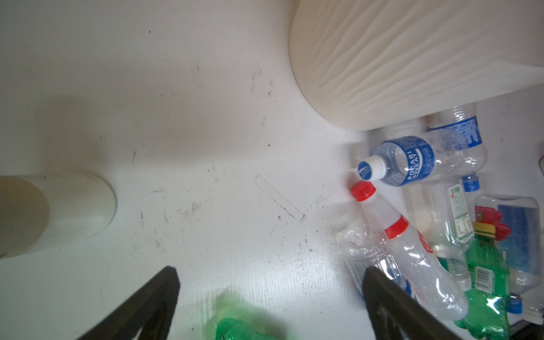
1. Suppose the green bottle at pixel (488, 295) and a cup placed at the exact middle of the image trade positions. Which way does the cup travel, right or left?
right
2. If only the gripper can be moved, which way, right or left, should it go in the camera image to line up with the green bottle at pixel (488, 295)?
right
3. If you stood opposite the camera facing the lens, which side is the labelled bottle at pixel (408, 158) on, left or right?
left
